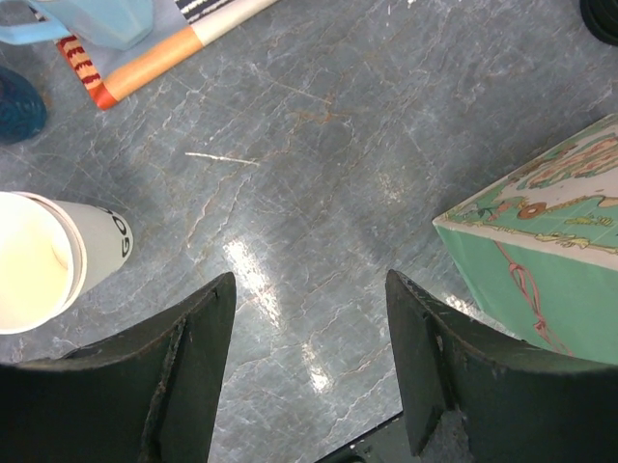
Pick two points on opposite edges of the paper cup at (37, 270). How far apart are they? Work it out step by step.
Real size ≈ 7.7 cm
Endpoints: (37, 204), (37, 326)
Size in the image = 326 − 204 = 122 px
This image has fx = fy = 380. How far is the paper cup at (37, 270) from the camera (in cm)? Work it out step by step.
Depth = focal length × real size / size in the image = 380 × 7.7 / 122 = 24.0 cm
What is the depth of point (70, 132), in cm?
34.5
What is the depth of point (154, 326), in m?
0.092
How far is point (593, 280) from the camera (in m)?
0.182
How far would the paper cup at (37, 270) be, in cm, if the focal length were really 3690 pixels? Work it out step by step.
Depth = focal length × real size / size in the image = 3690 × 7.7 / 122 = 232.9 cm
